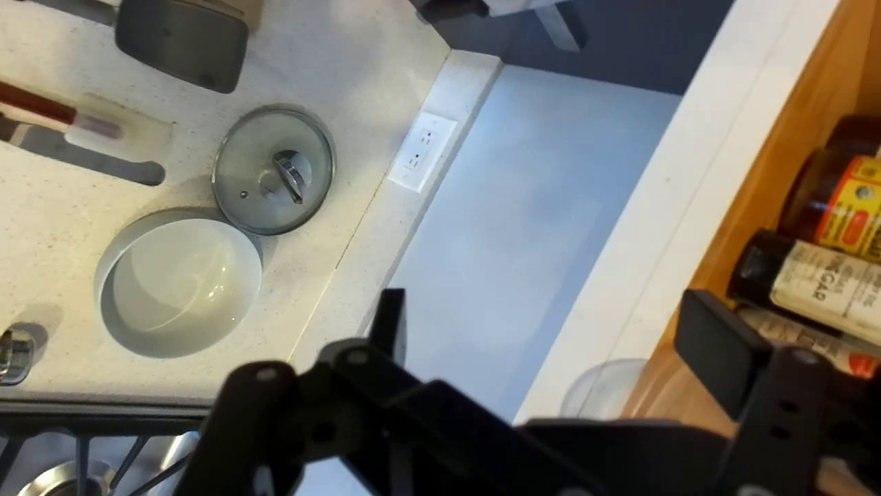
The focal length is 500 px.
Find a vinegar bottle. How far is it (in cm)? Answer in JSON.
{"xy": [818, 282], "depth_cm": 29.8}
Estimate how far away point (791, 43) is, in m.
0.267
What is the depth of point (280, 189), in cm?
69.3
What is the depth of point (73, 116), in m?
0.511
